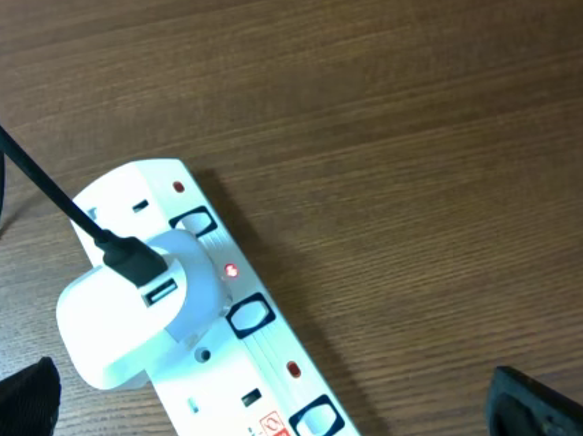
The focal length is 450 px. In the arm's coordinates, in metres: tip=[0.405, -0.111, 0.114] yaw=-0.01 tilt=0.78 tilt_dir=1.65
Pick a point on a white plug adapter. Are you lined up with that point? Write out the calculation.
White plug adapter: pixel (130, 327)
Going straight down, the gripper lands at: (296, 387)
Offset right in the picture ≈ -0.063 m
Offset up in the picture ≈ 0.021 m
Picture right, in the arm's axes = (cos(yaw), sin(yaw)) = (cos(-0.01), sin(-0.01)) = (1.000, -0.010)
Picture up, in the arm's axes = (-sin(yaw), cos(yaw)) = (0.010, 1.000)
Move = offset right · picture right + offset up · picture up = -0.063 · (1.000, -0.010) + 0.021 · (0.010, 1.000) = (-0.063, 0.022) m
Goal = tip + move = (0.405, -0.111) + (-0.063, 0.022) = (0.342, -0.089) m
Length of the move = √((-0.063)² + 0.022²) = 0.067 m
Lined up (within 0.02 m)? 0.067 ≥ 0.02, so no
